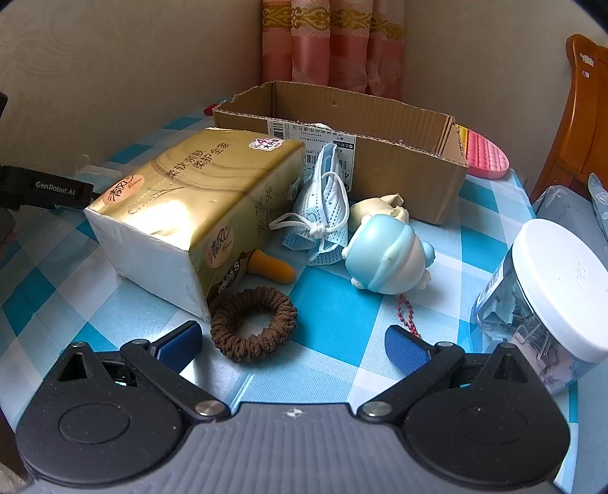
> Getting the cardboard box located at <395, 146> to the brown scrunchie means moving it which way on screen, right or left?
left
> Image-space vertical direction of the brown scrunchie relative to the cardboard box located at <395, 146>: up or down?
down
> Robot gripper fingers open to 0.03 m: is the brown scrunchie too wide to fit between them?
yes
